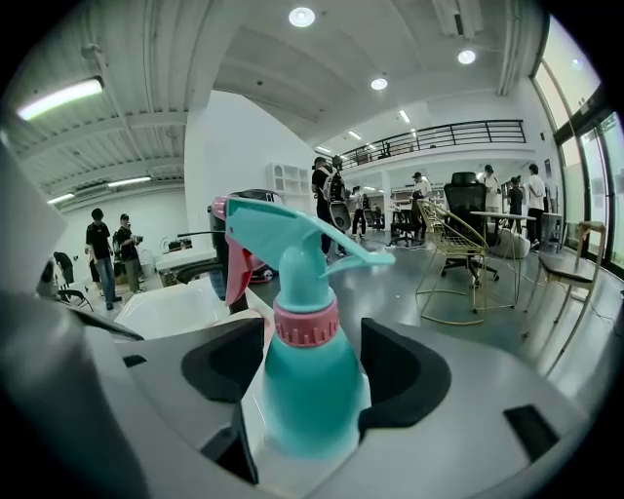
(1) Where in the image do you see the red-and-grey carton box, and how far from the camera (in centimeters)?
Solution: Not visible.
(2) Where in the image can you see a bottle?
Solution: 302,380
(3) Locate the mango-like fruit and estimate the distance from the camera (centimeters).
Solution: Mango-like fruit not found.
